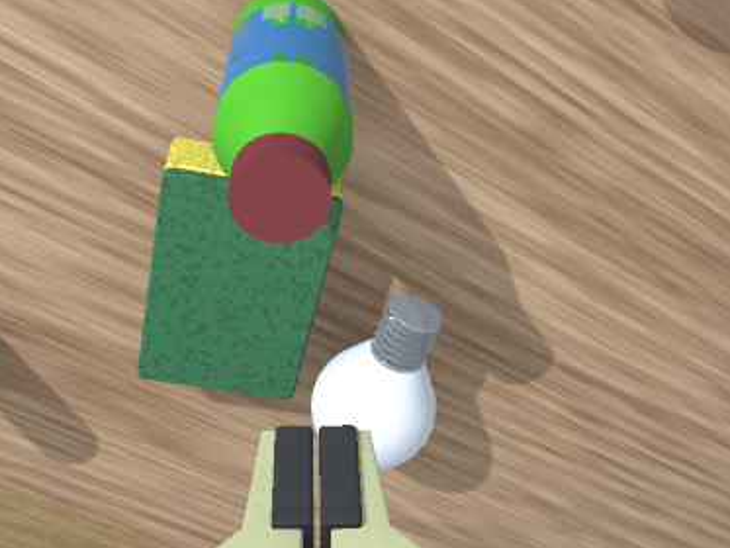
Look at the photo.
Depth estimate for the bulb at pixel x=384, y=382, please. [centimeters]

Approx. 39.1 cm.

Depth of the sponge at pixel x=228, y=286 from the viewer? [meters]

Approx. 0.372 m.

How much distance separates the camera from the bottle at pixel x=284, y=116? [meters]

Approx. 0.257 m.

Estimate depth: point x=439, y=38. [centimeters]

Approx. 34.4 cm.

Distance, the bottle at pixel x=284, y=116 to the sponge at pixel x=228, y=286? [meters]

Approx. 0.131 m.

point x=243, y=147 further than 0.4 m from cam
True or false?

False.

